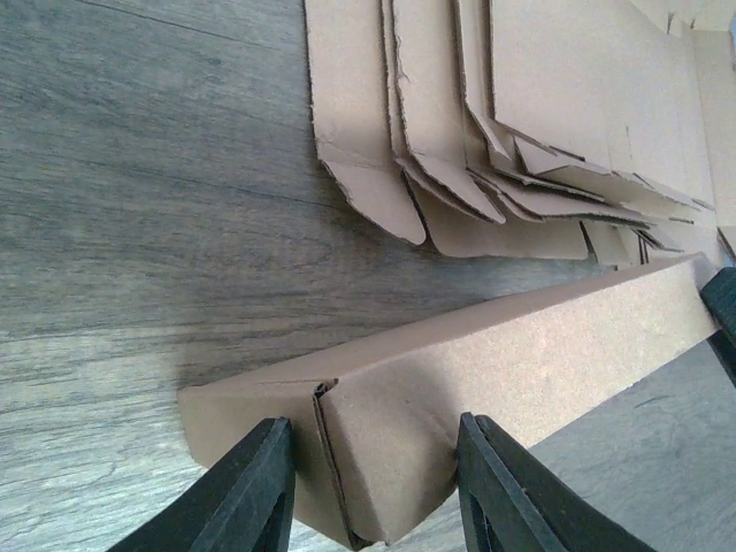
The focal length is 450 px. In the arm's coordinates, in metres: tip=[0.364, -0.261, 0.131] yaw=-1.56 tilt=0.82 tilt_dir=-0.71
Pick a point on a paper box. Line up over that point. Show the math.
Paper box: pixel (374, 403)
Spot straight below the gripper: (375, 444)
Offset right in the image ≈ -0.004 m
Offset up in the image ≈ 0.009 m
Image right, in the arm's axes = (cos(yaw), sin(yaw)) = (cos(-1.56), sin(-1.56)) = (0.011, -1.000)
Image up, in the arm's axes = (-sin(yaw), cos(yaw)) = (1.000, 0.011)
Move = offset right * image right + offset up * image up = -0.004 * (0.011, -1.000) + 0.009 * (1.000, 0.011) = (0.009, 0.004) m
New position = tip + move = (0.364, -0.261) + (0.009, 0.004) = (0.373, -0.257) m
Distance to move = sqrt(0.009^2 + 0.004^2) = 0.010 m
Lined up already (within 0.02 m)? 0.010 < 0.02, so yes
